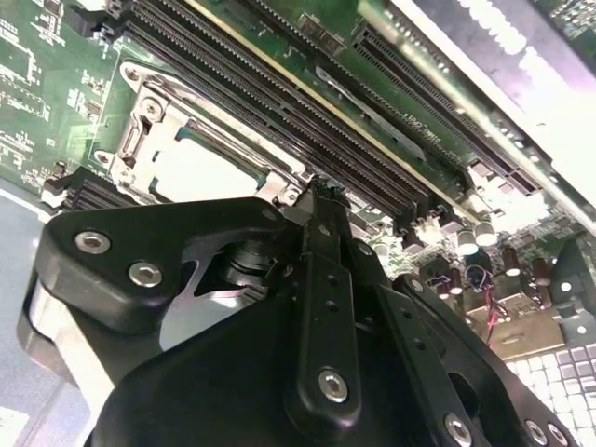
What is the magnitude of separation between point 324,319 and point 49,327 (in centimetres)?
5.5

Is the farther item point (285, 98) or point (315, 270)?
point (285, 98)

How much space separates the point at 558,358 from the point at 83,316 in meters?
0.19

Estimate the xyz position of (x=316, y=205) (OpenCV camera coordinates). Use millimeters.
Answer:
(7, -6, 135)

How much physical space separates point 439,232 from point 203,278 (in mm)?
99

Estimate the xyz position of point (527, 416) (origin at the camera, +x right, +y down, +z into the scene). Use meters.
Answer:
(0.050, 0.042, 0.079)

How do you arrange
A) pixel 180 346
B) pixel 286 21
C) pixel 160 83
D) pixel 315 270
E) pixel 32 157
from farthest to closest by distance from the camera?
pixel 32 157 → pixel 160 83 → pixel 286 21 → pixel 315 270 → pixel 180 346

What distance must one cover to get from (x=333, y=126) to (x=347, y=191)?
33 millimetres

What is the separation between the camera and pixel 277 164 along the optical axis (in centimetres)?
16.1

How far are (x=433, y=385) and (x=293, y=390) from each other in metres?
0.03

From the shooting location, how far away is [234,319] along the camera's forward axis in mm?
75

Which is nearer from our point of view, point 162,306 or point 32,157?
point 162,306

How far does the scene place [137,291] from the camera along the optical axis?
6.6 centimetres

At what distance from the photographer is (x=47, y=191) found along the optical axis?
0.18m

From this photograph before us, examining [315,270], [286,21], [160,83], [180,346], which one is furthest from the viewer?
[160,83]

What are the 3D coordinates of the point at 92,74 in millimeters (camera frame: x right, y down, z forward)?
(-82, -59, 148)

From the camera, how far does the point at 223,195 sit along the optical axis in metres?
0.17

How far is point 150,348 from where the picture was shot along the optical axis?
69 millimetres

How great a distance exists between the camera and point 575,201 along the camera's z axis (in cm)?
6.7

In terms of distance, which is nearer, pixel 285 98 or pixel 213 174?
pixel 285 98

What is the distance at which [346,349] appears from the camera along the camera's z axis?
0.233 ft

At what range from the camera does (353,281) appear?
10.7 cm

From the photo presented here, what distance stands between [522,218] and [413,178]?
0.06 m
